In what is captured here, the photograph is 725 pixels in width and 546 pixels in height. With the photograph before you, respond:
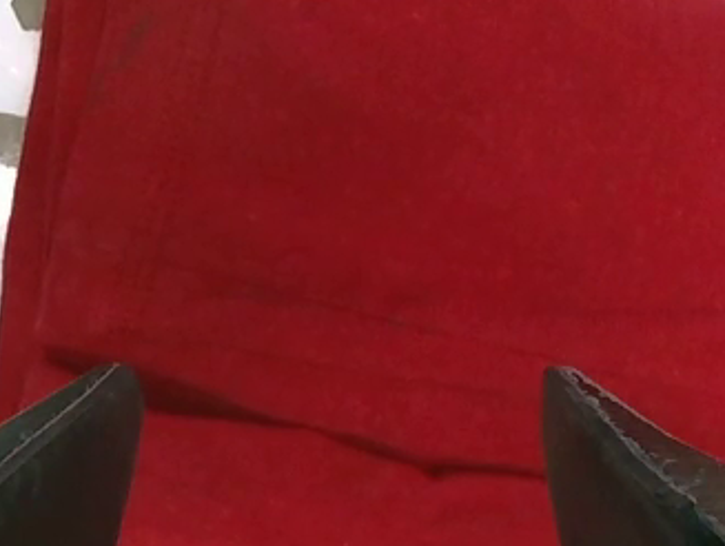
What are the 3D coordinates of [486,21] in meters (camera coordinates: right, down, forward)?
(0.030, -0.061, 0.205)

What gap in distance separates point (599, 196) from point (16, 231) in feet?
0.477

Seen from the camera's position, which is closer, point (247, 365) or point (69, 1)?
point (69, 1)

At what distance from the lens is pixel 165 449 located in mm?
227

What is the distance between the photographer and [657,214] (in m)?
0.225

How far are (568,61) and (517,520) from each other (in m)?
0.128

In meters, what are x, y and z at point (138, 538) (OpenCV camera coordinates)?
(-0.059, 0.070, 0.233)

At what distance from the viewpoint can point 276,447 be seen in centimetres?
23.0

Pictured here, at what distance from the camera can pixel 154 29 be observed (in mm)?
197

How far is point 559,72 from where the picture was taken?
211mm

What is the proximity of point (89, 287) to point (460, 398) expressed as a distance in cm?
10.0

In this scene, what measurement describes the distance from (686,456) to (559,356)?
0.133 m

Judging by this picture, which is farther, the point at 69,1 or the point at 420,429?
the point at 420,429

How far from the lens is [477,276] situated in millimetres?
224

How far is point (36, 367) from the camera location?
217 mm

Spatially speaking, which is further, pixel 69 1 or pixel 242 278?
pixel 242 278

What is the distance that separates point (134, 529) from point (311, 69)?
129 millimetres

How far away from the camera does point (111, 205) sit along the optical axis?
20.8cm

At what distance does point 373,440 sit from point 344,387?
0.018m

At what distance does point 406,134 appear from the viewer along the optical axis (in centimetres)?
21.1

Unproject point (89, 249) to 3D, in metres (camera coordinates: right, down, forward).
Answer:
(-0.066, -0.006, 0.210)
